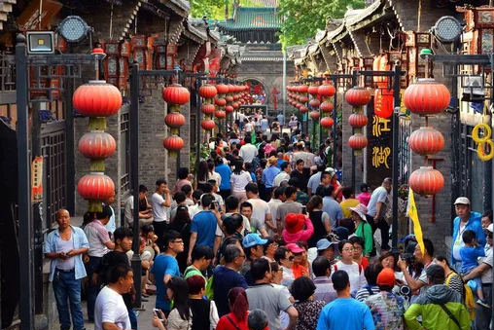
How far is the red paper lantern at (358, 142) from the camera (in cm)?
2101.6
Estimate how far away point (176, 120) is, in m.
20.312
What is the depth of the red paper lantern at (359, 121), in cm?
2148.4
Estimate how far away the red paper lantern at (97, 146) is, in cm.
1193.8
